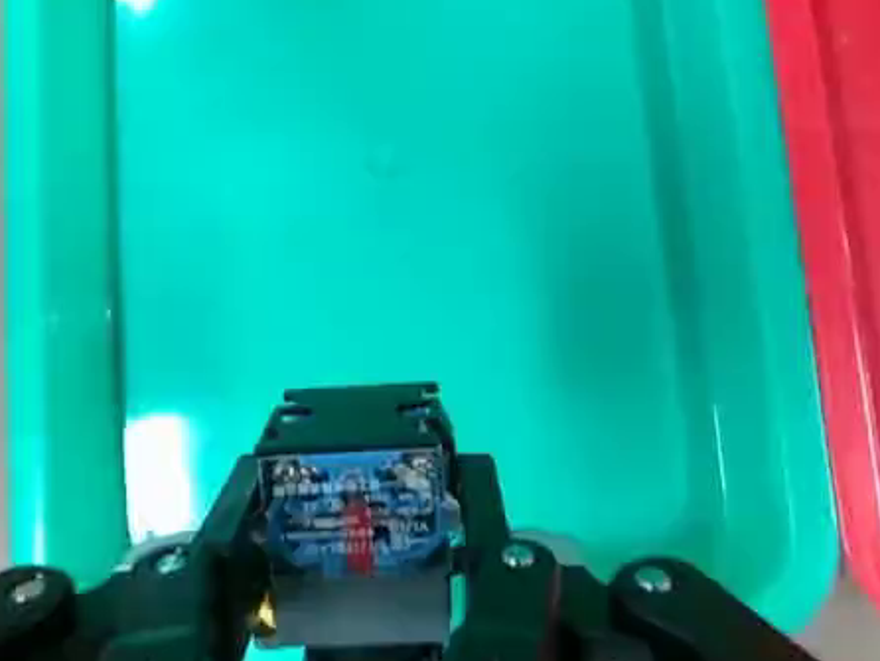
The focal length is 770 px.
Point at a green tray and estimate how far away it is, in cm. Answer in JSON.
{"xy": [391, 87], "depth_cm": 28.8}
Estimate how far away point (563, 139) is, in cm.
27.6
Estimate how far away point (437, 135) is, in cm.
28.3
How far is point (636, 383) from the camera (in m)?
0.26
